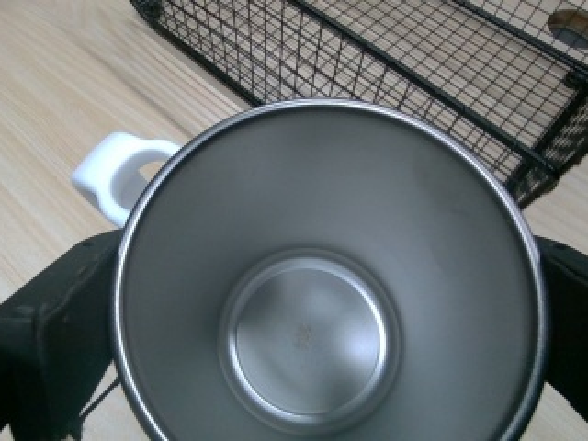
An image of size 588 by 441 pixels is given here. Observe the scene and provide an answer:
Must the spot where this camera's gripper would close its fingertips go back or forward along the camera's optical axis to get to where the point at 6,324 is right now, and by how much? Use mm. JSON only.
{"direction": "back", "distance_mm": 59}

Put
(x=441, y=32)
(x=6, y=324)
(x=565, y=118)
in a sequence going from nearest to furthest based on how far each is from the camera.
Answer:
1. (x=6, y=324)
2. (x=565, y=118)
3. (x=441, y=32)

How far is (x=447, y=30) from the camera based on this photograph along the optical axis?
13.13 inches

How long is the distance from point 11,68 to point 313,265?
32.1 cm

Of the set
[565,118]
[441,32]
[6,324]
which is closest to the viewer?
[6,324]

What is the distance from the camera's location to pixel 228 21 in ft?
1.08

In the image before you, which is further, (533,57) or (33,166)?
(533,57)

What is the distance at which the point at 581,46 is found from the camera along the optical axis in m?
0.34

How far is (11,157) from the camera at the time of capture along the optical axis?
265 mm

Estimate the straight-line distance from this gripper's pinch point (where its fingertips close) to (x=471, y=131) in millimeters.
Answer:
218

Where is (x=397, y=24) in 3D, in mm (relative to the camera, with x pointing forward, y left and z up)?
(333, -86, 162)

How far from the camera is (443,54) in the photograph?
32.2 cm

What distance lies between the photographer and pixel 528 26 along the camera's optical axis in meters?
0.34

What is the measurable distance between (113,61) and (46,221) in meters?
0.14

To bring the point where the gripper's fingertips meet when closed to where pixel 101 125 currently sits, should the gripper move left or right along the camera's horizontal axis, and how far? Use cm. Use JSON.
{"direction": "left", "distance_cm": 14.2}

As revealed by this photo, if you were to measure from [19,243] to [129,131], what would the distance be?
4.01 inches

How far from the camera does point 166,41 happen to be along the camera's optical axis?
318 millimetres

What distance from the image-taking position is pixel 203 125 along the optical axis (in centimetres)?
28.3

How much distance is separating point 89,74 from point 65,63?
0.079 feet

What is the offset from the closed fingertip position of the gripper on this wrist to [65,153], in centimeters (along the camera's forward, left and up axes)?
(15.5, 16.2, 5.3)

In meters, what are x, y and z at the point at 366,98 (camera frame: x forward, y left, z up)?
(0.296, -0.053, 0.090)

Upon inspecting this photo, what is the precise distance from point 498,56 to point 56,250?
1.164 feet

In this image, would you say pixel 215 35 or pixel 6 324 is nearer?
pixel 6 324

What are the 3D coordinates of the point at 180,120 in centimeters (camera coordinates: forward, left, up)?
(28.5, 8.2, 7.2)

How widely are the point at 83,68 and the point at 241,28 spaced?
12.9cm

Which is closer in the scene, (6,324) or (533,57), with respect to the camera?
(6,324)

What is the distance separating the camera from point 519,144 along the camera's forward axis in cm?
16.2
